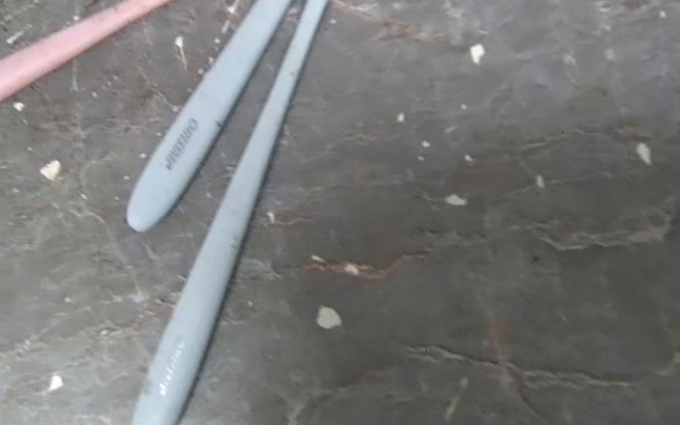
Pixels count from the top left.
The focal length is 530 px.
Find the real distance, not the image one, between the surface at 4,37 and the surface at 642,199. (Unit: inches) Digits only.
9.1
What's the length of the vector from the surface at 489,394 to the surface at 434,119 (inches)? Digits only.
3.3
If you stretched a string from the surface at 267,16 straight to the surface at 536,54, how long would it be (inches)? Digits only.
3.6
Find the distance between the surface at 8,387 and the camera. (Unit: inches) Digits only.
6.7
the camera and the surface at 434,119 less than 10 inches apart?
Yes
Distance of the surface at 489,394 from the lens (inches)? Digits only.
7.0
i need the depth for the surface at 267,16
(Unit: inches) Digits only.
7.2
